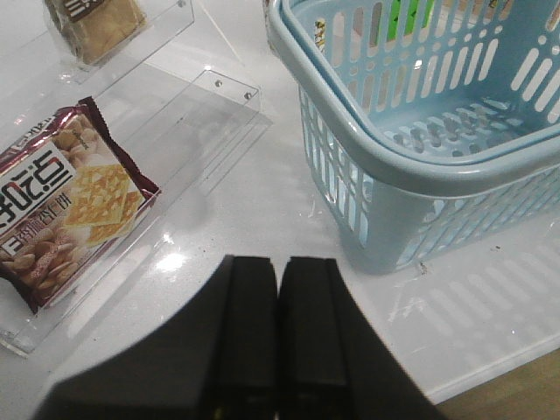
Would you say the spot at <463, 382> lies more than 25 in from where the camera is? No
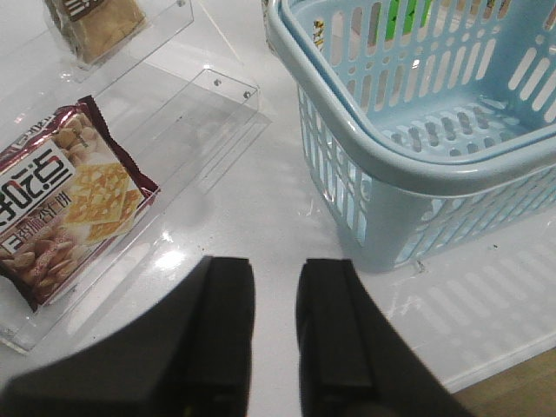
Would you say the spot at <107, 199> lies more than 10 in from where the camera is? Yes
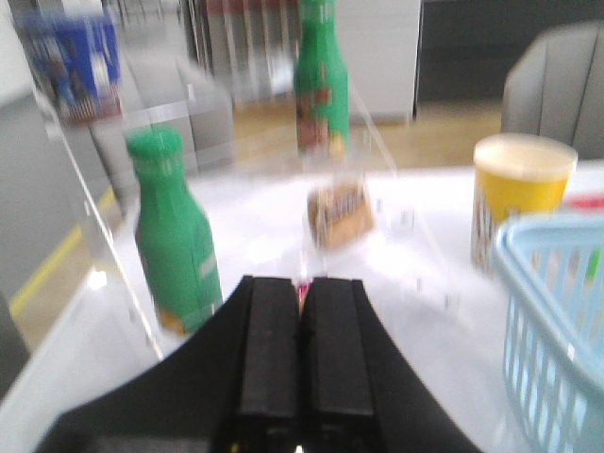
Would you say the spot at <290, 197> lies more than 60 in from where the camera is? No
